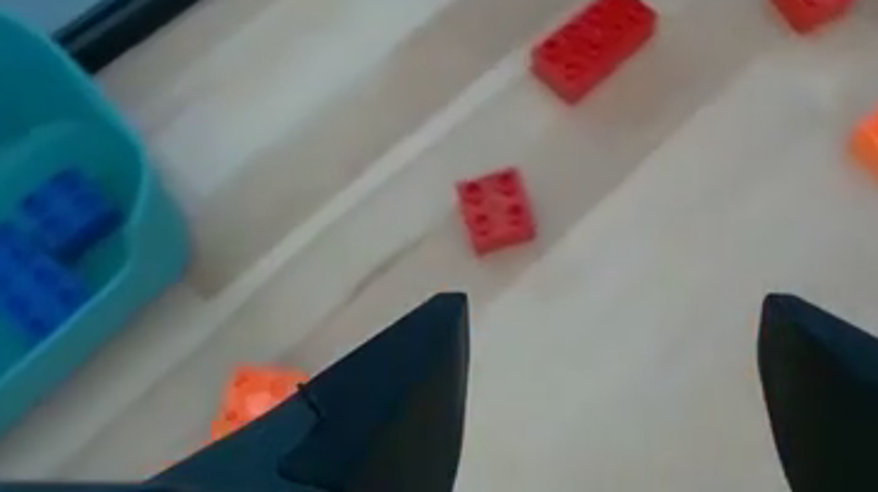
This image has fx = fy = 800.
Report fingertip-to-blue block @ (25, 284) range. around 333 millimetres
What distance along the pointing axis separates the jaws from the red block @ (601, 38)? around 321 millimetres
